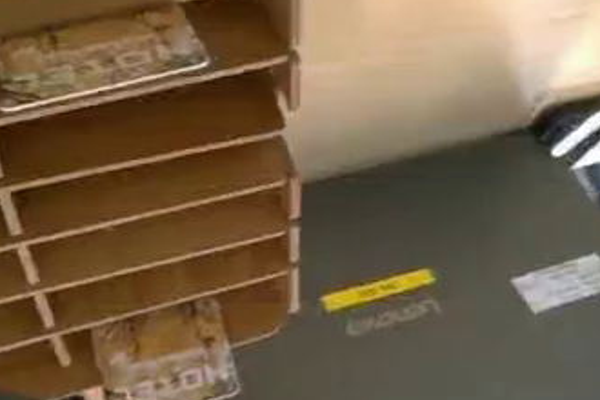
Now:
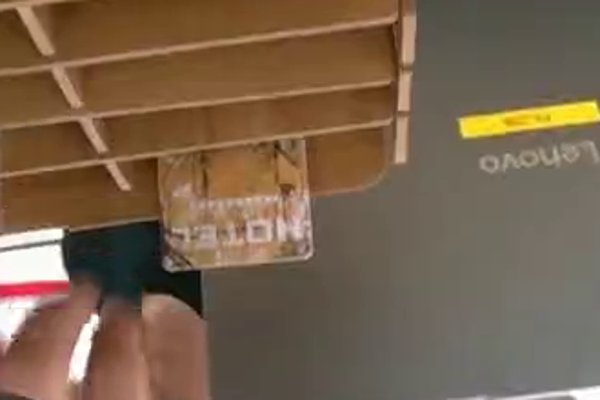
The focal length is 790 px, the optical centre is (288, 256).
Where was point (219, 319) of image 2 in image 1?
out of view
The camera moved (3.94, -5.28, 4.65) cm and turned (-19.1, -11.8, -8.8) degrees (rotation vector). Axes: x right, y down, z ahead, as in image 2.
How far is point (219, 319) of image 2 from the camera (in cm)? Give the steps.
In image 1: out of view, so can't triangulate
Depth: about 39.6 cm
